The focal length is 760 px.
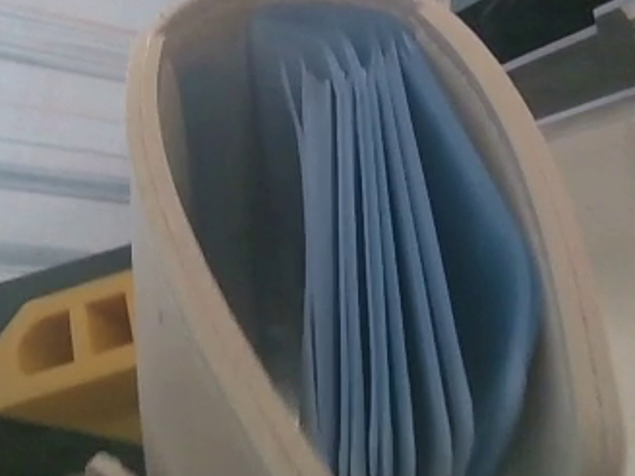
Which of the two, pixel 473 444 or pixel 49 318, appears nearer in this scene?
pixel 473 444

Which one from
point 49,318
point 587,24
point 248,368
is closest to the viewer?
point 248,368

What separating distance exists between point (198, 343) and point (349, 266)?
1.7 centimetres

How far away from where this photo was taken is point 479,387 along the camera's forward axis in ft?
0.233

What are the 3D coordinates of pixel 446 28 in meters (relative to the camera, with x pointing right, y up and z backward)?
(0.015, 0.024, -0.086)

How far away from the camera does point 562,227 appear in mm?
70

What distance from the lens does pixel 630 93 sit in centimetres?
26.5

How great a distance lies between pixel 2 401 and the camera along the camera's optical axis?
5.43 inches

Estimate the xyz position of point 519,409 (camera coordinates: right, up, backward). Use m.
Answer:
(0.018, -0.015, -0.069)

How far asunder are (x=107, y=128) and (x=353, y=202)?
0.694 meters

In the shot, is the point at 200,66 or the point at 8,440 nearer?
the point at 200,66

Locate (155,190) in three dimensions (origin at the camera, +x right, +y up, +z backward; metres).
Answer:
(-0.015, 0.004, -0.070)

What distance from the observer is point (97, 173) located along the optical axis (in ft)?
2.408

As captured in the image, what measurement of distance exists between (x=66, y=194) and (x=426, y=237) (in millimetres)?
694

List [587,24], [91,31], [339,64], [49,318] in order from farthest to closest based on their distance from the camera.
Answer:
[91,31] > [587,24] > [49,318] > [339,64]

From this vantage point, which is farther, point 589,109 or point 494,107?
point 589,109

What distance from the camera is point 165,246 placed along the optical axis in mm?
67

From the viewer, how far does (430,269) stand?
74mm

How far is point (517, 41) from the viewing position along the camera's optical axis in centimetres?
26.8

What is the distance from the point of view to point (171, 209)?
0.069 m

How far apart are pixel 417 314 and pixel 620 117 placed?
0.764ft

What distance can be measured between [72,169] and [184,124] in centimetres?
66.6
